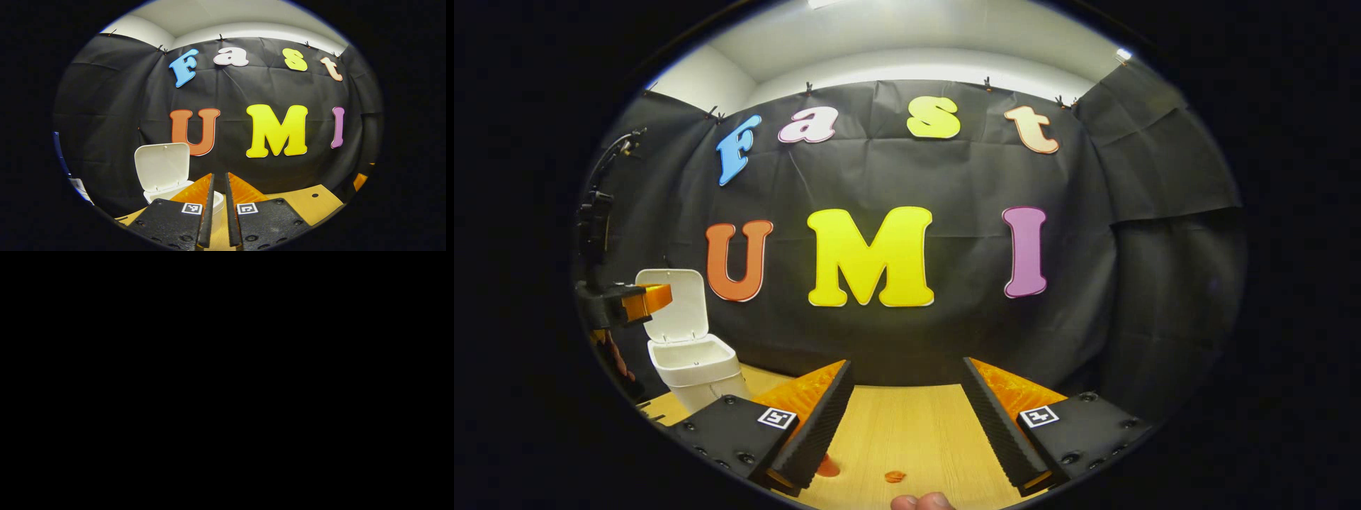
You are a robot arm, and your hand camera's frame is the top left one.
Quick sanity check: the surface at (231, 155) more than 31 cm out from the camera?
yes
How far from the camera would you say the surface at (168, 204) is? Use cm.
6.0 cm
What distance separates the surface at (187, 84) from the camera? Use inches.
24.6 in
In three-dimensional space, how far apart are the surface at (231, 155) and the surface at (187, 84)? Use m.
0.543 m
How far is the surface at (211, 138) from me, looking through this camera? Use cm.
55.4 cm
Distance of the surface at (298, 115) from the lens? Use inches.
18.8 in
